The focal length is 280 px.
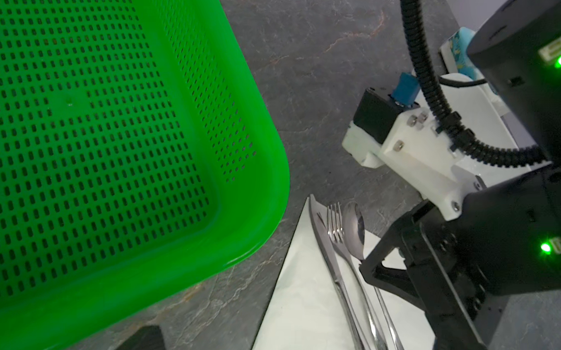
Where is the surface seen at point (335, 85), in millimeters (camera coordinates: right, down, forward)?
(81, -120, 403)

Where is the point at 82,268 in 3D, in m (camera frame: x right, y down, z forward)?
(-0.158, 0.071, 0.229)

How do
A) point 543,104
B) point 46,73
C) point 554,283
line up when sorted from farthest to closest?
1. point 46,73
2. point 554,283
3. point 543,104

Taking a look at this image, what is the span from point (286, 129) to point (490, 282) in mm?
253

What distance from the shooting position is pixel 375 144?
187 millimetres

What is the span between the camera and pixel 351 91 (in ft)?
1.34

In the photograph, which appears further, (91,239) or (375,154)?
(91,239)

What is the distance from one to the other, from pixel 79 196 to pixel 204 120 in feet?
0.41

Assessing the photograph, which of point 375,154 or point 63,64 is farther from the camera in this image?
point 63,64

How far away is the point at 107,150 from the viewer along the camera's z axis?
10.49 inches

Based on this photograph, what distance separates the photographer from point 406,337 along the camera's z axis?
11.89 inches

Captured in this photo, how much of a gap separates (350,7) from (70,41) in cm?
40.4

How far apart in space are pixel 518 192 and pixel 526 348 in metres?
0.37

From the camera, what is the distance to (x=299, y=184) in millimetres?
326

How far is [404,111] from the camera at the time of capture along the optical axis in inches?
6.75

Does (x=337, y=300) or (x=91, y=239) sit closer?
(x=91, y=239)

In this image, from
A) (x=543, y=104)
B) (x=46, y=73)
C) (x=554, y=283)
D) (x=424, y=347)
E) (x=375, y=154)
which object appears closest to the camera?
(x=543, y=104)

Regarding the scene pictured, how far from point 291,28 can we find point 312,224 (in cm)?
27.0

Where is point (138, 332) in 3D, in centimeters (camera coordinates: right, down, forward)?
(-4.5, 4.7, 9.0)

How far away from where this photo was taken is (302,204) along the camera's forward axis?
12.54 inches

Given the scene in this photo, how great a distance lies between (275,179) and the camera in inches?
8.18

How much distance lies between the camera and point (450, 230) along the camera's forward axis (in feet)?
0.51

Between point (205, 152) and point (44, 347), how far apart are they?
0.19 m
